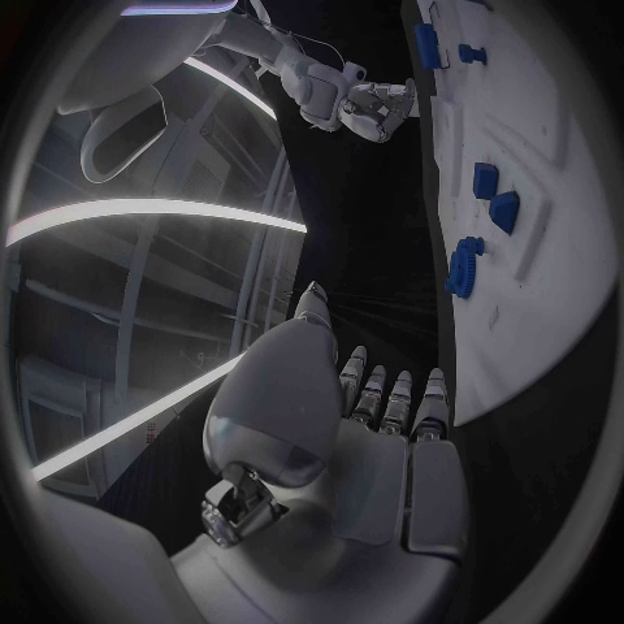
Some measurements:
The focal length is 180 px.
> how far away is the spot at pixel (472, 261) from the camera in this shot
Around 5.4 inches.
